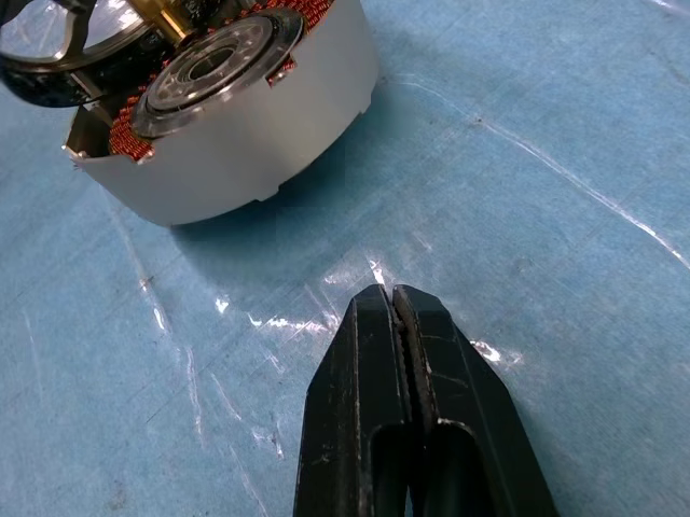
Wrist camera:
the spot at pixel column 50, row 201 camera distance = 18 centimeters
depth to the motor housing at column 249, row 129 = 10 centimeters
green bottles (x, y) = Not found
